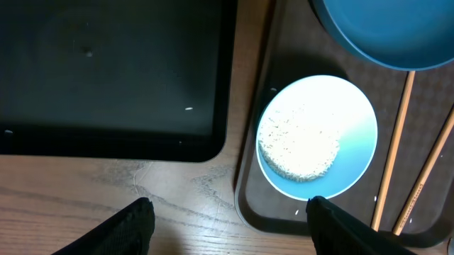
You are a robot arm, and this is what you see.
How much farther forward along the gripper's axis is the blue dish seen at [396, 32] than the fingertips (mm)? roughly 205 millimetres
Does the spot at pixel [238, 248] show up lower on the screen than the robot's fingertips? yes
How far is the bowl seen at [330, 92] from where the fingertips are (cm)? roughly 17.8 centimetres
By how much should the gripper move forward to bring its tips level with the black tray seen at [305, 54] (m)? roughly 0.186 metres
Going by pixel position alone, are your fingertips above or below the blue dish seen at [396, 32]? below
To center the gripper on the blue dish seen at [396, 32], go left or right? right
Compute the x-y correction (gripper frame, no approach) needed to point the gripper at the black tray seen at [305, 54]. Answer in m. right: 0.083 metres, up: 0.035 metres
